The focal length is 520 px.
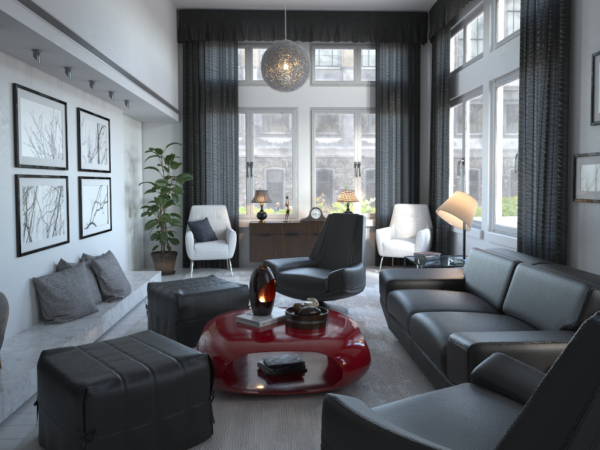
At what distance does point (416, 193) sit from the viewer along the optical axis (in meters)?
6.81

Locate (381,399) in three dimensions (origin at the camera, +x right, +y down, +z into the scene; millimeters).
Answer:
(406, 976, 2598)

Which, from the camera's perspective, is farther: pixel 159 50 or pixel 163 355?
pixel 159 50

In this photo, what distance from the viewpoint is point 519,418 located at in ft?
3.84

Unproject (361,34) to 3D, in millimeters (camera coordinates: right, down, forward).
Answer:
(791, -2174, 6644)

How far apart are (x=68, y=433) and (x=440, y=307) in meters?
2.10

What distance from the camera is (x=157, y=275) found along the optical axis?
5.43 m

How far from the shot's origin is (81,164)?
4298 millimetres

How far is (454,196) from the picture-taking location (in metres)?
4.33

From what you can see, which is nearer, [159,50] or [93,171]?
[93,171]

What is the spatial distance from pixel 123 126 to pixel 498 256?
14.3ft

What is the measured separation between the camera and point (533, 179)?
159 inches

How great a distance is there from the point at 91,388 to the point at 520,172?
11.7 feet

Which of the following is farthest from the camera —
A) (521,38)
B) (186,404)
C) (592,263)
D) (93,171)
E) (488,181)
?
(488,181)

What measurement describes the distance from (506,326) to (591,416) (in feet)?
5.45

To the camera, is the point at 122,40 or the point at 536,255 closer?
the point at 536,255

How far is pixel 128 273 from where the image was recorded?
17.8 feet

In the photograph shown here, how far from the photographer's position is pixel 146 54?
16.4ft

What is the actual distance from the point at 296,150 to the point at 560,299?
4.63 m

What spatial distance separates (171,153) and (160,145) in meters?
0.43

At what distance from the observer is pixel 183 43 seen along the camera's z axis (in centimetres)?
659

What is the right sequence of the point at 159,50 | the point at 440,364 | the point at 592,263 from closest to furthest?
the point at 440,364 < the point at 592,263 < the point at 159,50

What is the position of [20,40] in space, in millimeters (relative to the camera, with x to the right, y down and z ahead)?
(-1547, -904, 2870)
